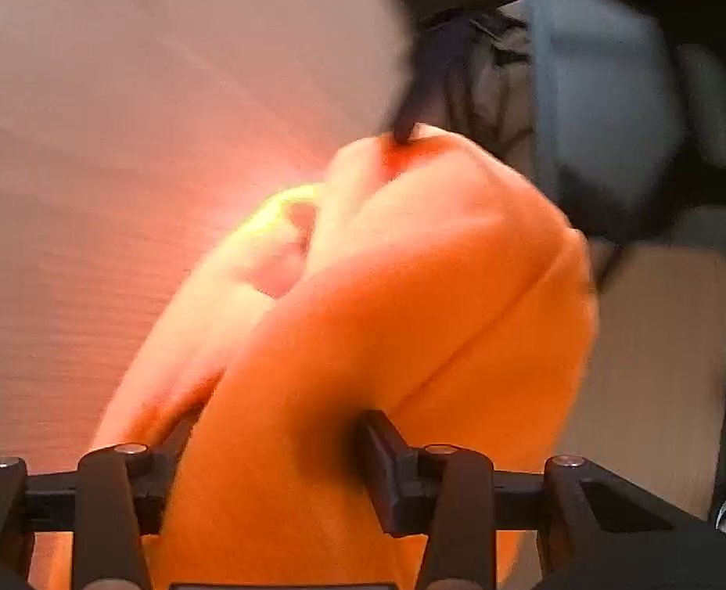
Operator: Estimate how far from the lens the spot at x=393, y=87 is. Answer in centimetres.
Robot: Roughly 37 cm from the viewpoint.
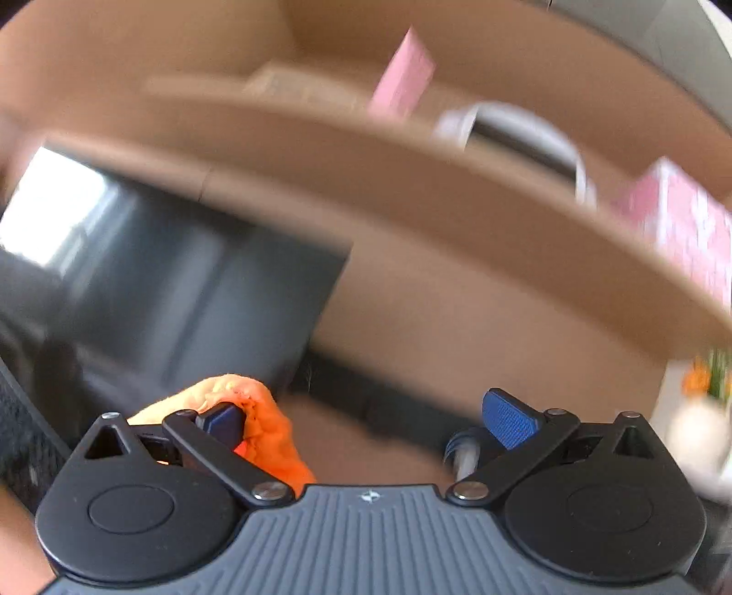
Operator: Estimate how far from the lens the spot at x=416, y=314 is. Answer in centimetres.
Robot: Roughly 44 cm from the viewpoint.
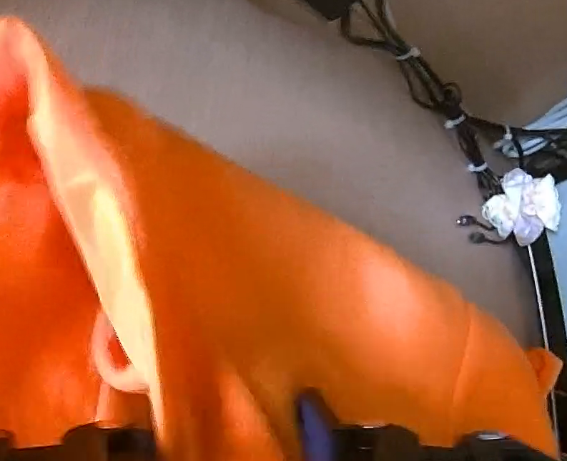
Operator: Estimate how far from the lens the spot at x=541, y=214 is. Answer in centimetres.
Robot: Roughly 49 cm from the viewpoint.
